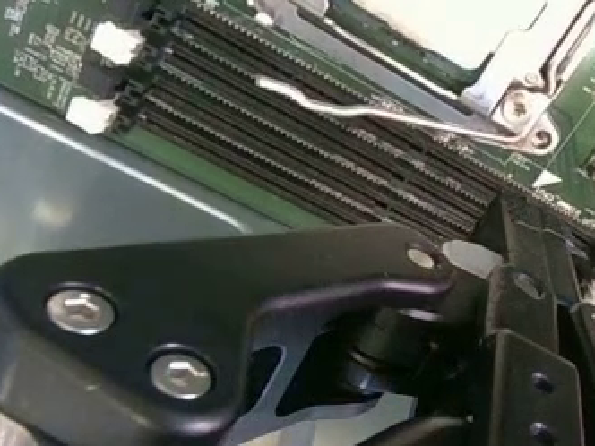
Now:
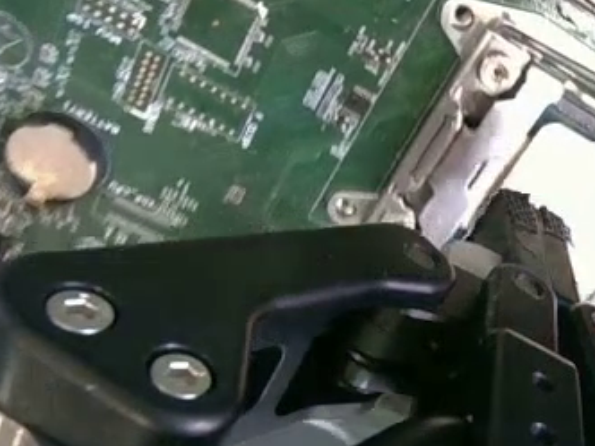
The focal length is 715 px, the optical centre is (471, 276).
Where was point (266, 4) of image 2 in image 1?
out of view
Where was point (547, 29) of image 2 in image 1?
out of view
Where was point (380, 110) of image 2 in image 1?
out of view
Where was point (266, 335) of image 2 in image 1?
on the gripper
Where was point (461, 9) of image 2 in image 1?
out of view
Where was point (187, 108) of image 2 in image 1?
out of view
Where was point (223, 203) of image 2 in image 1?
out of view
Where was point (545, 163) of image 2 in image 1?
out of view
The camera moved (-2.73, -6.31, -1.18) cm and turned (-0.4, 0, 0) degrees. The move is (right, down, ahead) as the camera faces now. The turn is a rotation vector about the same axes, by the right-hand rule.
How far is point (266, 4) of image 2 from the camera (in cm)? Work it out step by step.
Same point in image 1: out of view, so can't triangulate
Depth ≈ 15.5 cm
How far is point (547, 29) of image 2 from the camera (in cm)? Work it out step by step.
Same point in image 1: out of view, so can't triangulate
Depth ≈ 15.9 cm
